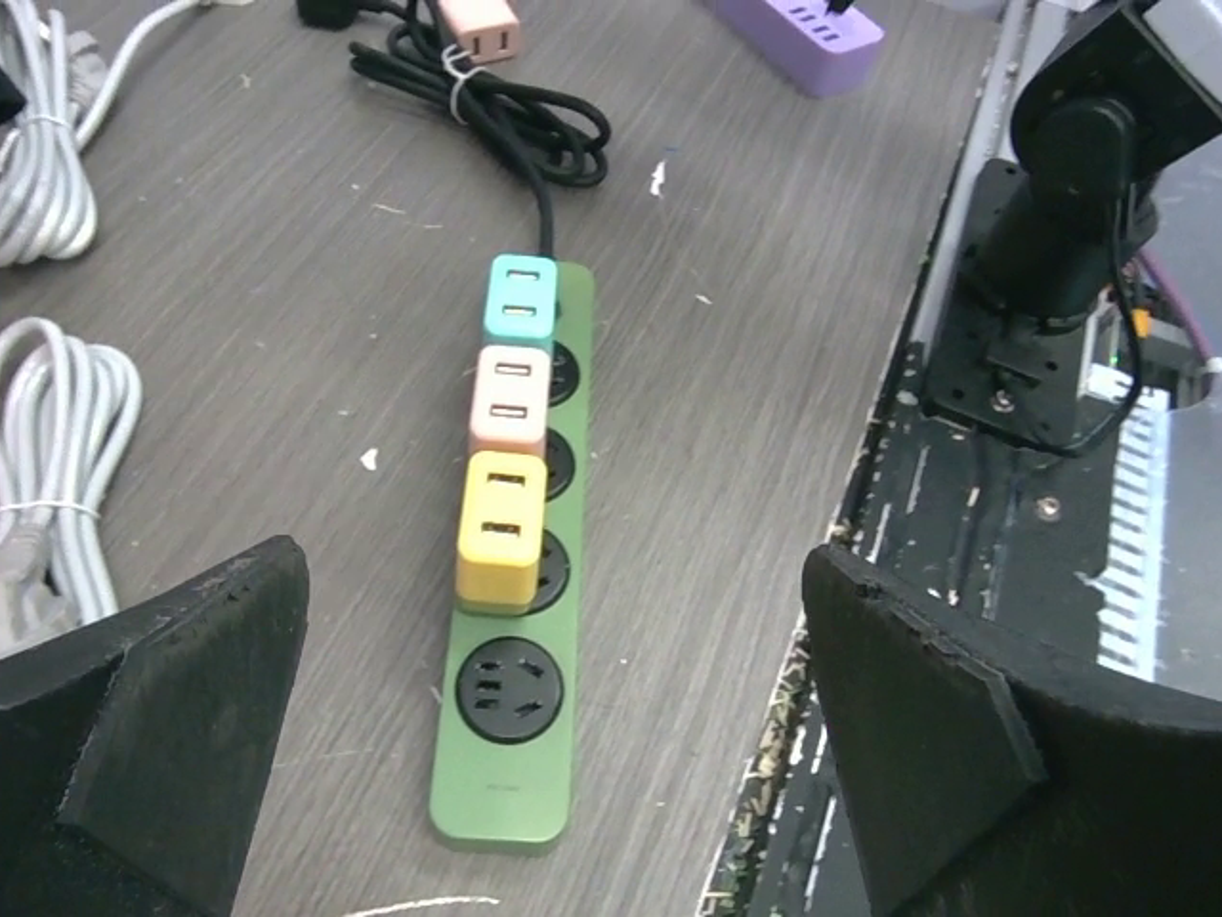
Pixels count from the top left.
vertically in the picture, does the yellow plug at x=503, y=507 go down or up to reach the green strip? down
Is the yellow plug too wide relative to a 40 mm gripper opening? Reply YES or NO. NO
